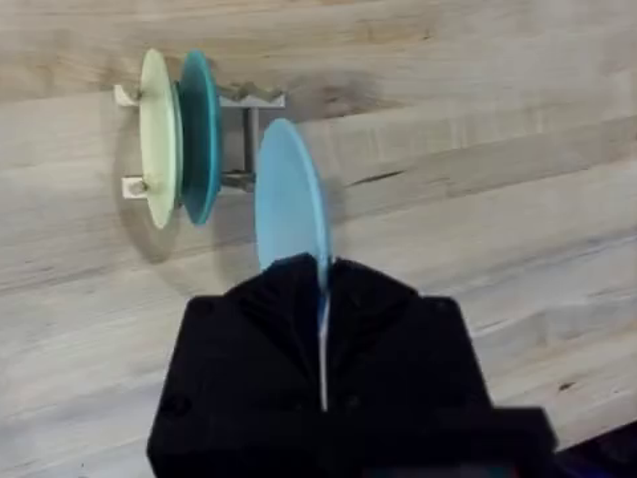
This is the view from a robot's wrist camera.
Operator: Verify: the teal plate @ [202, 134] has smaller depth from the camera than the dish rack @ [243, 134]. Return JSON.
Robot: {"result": true}
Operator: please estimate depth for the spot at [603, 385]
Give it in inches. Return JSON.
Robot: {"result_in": 22.0}
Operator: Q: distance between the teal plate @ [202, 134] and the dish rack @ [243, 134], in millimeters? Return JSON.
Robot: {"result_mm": 113}
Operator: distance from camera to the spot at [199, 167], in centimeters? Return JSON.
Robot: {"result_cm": 29.3}
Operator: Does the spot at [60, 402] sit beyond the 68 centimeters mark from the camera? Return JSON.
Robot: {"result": false}
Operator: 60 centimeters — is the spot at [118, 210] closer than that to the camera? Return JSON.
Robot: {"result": true}
